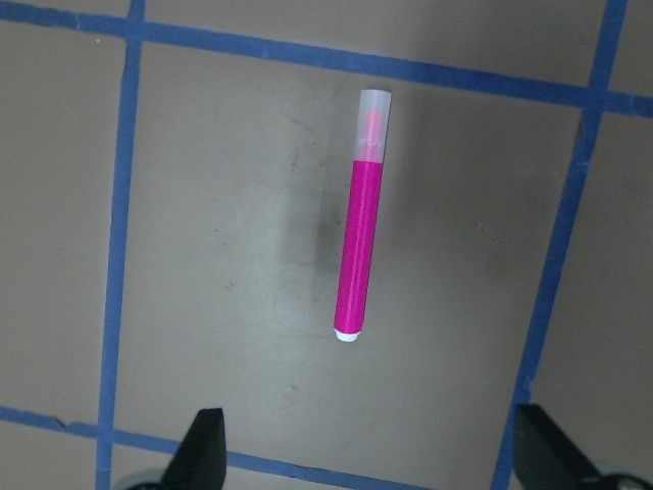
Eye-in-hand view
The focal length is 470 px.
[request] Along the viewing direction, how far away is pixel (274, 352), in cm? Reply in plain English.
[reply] It's 27.7 cm away.
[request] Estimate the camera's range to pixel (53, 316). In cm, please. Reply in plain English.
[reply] Close to 28.4 cm.
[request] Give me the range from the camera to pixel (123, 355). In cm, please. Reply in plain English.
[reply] Depth: 28.5 cm.
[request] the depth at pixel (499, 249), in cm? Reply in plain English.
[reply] It's about 25.5 cm away.
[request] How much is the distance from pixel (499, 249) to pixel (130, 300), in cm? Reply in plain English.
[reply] Looks like 21.2 cm.
